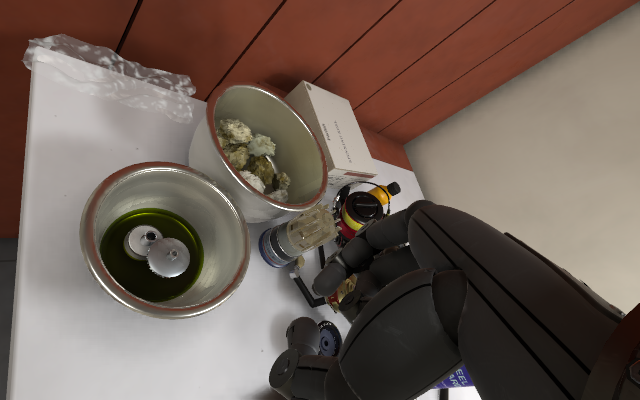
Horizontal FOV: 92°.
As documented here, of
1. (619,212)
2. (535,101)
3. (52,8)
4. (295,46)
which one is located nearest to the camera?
(52,8)

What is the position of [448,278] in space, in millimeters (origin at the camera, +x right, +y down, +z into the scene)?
(31, 19, 76)

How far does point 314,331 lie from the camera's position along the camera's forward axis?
12.3 cm

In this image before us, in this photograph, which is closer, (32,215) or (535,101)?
(32,215)

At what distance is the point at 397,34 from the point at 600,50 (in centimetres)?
44.0

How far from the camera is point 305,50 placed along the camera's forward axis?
0.473 m

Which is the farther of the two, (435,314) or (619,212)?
(619,212)

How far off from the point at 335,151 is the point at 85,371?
1.170 feet

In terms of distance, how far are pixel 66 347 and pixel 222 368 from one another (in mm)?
117

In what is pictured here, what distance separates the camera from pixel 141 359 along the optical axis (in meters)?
0.235

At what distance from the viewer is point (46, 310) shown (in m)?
0.209

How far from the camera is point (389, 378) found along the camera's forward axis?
0.075 m

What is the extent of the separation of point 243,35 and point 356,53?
183 mm

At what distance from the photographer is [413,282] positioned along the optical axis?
7.8 cm

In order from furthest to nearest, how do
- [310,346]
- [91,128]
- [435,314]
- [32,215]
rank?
[91,128] > [32,215] > [310,346] > [435,314]

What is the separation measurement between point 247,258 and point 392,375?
212 millimetres

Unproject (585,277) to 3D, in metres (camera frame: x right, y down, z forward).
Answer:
(0.504, 0.147, 0.592)

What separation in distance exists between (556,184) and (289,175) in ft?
1.854

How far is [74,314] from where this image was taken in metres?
0.219

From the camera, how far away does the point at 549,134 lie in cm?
65.0

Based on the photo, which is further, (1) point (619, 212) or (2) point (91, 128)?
(1) point (619, 212)

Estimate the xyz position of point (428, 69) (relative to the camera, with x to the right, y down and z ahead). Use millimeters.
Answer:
(205, -247, 590)

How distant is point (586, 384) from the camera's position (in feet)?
0.141
